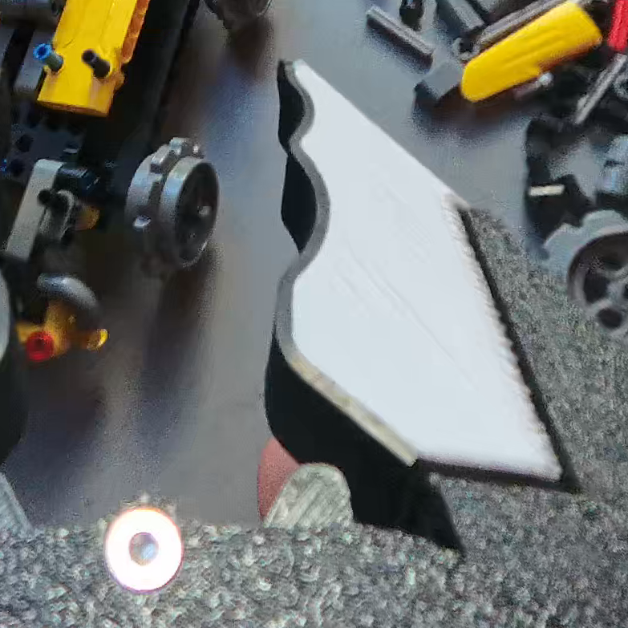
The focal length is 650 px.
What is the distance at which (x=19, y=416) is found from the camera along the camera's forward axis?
75 millimetres

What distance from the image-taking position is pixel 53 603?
0.05 m

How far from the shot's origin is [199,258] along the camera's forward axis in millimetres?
181

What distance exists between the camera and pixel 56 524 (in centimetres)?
19.5

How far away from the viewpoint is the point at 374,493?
0.08 metres

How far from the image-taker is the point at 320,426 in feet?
0.26

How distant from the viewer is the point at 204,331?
197mm

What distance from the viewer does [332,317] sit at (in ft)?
0.27
